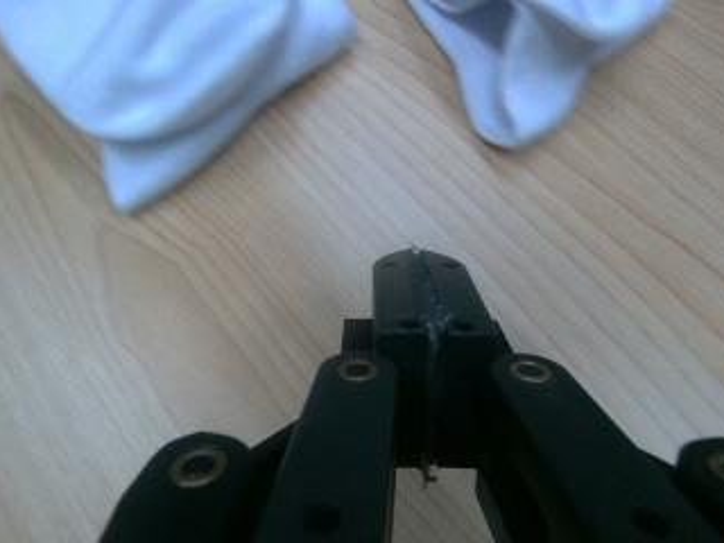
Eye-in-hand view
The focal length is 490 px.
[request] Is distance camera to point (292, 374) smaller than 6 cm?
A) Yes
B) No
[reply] B)
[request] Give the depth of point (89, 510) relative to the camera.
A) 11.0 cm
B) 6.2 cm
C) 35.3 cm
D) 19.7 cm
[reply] A)
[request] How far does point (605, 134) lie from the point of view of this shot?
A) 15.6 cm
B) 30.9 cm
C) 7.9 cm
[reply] A)
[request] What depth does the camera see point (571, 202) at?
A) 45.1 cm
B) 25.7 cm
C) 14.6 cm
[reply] C)
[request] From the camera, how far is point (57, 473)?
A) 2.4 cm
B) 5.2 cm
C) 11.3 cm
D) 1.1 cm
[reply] C)
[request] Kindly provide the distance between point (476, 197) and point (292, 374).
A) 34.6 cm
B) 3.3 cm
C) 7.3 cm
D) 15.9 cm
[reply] C)
